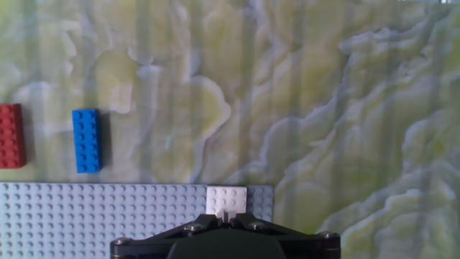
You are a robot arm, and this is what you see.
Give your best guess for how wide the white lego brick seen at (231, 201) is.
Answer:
2.2 centimetres
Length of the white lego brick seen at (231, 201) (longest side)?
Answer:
3.2 centimetres
